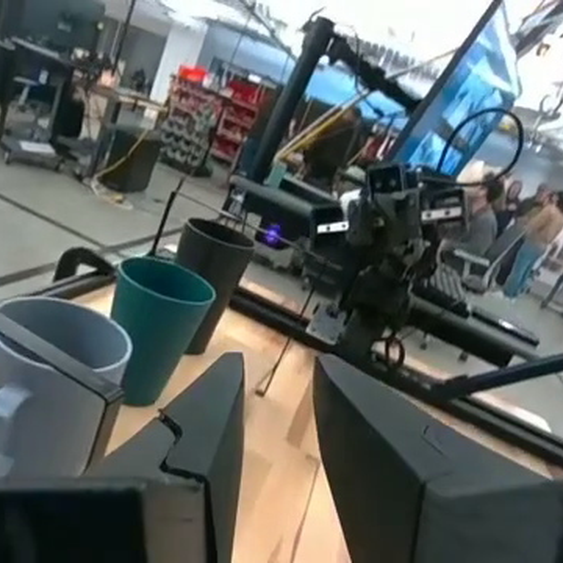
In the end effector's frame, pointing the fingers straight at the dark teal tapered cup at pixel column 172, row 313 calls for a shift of 5.9 cm left and 9.9 cm down.
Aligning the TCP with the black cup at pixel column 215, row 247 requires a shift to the left.
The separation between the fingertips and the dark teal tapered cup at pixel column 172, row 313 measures 29.1 cm.
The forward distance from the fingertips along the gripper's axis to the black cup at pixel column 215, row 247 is 38.6 cm.
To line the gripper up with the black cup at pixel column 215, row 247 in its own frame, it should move 3.1 cm left and 7.9 cm down.
